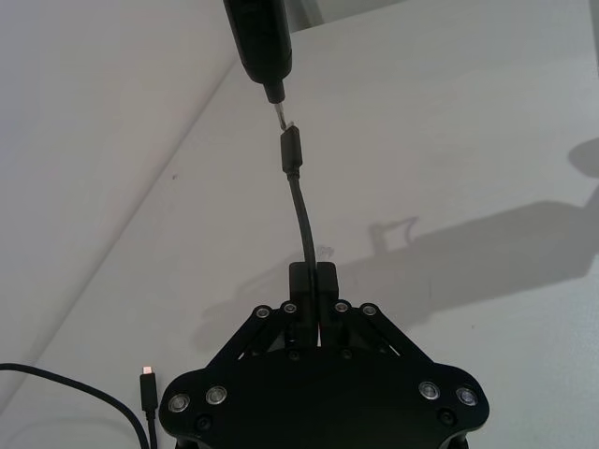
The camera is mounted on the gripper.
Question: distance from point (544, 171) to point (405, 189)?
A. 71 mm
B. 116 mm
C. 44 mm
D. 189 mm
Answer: B

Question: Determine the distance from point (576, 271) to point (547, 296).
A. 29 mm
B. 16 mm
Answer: A

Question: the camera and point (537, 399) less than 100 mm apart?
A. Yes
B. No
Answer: B

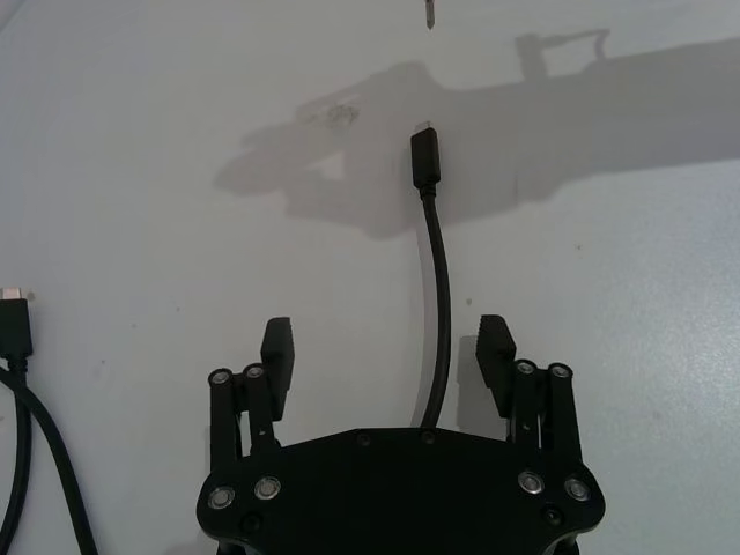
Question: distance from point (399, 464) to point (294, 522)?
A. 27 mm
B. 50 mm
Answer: A

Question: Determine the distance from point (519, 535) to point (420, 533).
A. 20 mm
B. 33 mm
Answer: A

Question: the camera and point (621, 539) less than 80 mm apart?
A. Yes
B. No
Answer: B

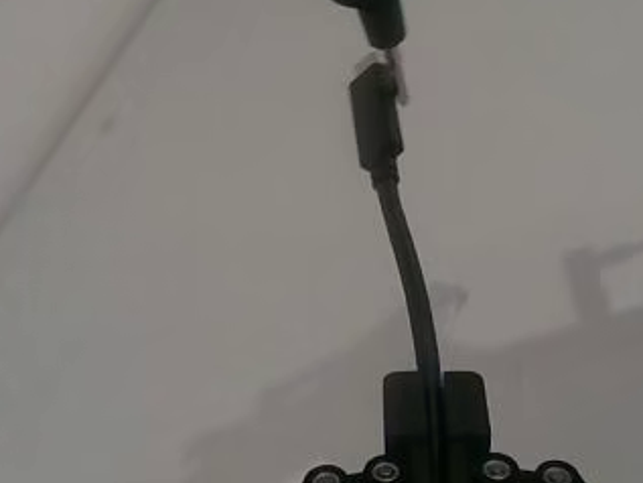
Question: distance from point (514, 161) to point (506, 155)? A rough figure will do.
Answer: 5 mm

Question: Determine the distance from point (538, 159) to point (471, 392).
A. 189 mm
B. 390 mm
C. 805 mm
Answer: A

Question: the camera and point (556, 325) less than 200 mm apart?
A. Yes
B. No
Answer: B

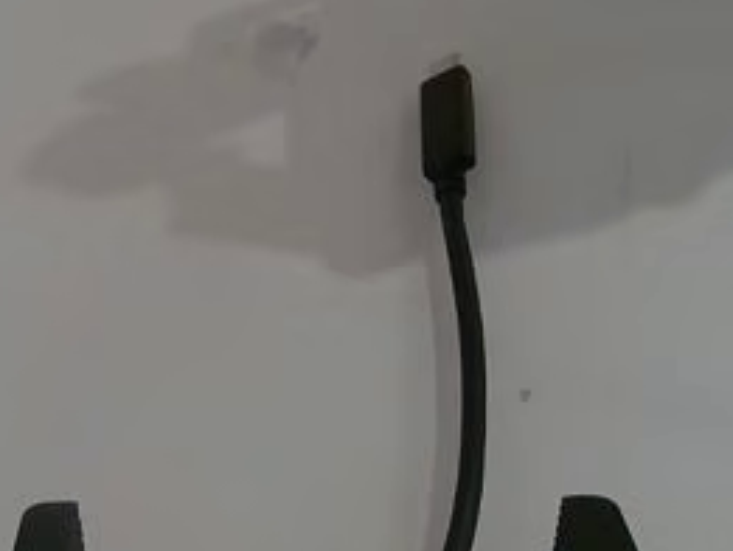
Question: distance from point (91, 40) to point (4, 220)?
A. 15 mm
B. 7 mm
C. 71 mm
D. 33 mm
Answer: C

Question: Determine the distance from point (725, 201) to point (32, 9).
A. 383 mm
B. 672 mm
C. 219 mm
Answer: C

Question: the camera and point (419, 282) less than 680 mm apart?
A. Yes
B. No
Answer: A

